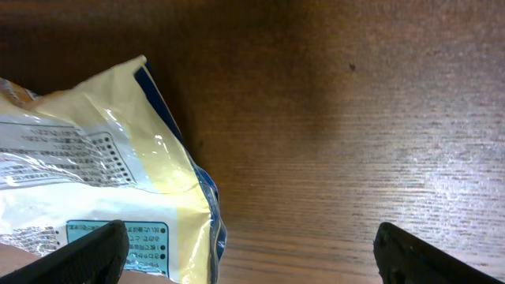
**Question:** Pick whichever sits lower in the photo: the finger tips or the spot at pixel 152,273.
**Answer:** The spot at pixel 152,273.

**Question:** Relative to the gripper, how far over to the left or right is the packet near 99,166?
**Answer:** Left 66 mm.

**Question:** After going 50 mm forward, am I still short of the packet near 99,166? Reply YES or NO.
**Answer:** NO.

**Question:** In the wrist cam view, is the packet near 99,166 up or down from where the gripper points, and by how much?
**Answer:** Up 15 mm.

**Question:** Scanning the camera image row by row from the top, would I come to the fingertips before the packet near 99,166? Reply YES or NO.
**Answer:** NO.

